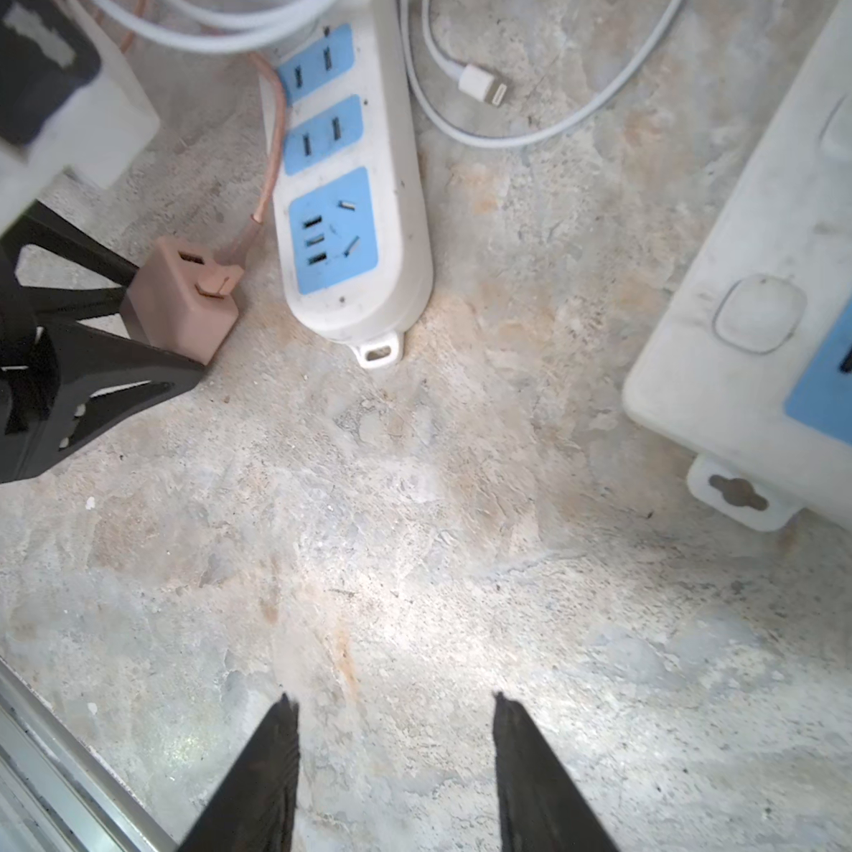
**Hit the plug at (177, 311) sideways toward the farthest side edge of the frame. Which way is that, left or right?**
right

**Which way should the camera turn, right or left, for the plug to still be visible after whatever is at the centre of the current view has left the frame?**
left

